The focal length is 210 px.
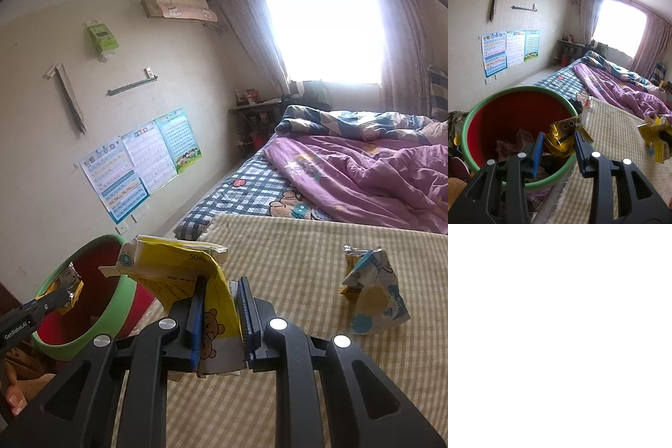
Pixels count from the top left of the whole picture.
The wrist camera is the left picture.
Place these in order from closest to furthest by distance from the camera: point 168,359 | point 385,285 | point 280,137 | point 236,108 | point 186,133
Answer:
point 168,359 → point 385,285 → point 280,137 → point 186,133 → point 236,108

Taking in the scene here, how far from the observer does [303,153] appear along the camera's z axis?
1.236m

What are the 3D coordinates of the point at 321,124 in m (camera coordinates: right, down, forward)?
(0.748, -0.770, 1.366)

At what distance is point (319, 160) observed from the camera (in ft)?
3.616

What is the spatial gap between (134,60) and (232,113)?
1.541 metres

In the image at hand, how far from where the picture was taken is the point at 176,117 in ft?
6.087

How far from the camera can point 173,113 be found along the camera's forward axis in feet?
5.943

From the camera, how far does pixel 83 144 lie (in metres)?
1.192

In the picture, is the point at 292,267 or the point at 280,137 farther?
the point at 280,137

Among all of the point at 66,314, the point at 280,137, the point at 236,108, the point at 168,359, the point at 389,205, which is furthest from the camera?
the point at 236,108

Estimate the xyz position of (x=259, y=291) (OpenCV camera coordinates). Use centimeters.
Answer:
(4.4, 8.4, 25.2)

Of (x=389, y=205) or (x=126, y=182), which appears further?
(x=126, y=182)

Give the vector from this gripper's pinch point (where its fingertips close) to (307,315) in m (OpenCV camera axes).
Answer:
(0.095, 0.059, 0.080)

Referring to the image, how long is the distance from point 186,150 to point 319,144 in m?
1.292

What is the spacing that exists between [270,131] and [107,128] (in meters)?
2.051

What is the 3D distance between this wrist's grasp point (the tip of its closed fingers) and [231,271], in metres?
0.165

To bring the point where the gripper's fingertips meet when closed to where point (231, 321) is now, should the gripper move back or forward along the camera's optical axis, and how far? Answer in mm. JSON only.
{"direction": "back", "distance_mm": 43}

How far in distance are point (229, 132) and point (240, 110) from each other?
0.371 m

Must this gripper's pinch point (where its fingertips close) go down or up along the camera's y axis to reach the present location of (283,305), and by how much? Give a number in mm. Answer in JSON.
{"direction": "down", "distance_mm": 52}

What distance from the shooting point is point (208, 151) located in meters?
2.302

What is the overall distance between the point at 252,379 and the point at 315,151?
53.34 inches

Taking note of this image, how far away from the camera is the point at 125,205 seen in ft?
5.152

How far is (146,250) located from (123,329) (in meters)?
0.201

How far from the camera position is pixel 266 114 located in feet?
8.266

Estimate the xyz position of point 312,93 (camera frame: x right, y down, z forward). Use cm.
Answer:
(109.7, -162.6, 210.2)

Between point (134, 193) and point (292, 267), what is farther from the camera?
point (134, 193)

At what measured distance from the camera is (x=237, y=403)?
0.487ft
